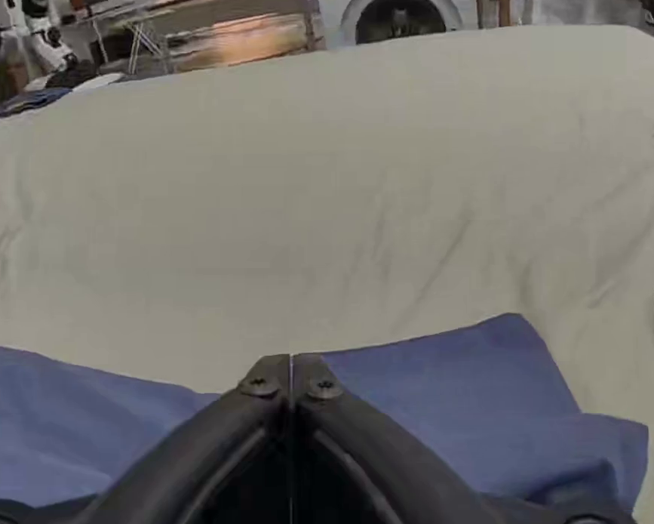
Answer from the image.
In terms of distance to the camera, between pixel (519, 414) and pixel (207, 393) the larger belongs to pixel (207, 393).
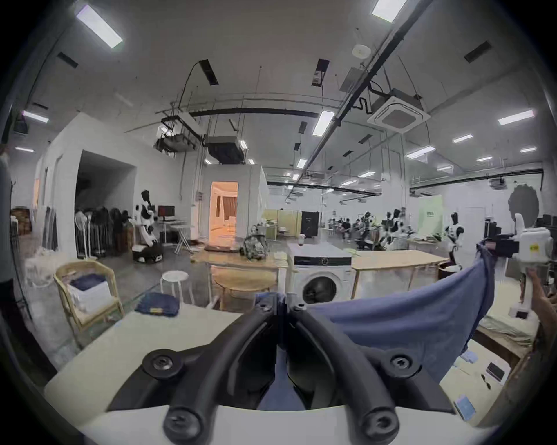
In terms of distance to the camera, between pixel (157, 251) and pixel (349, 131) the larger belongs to pixel (349, 131).
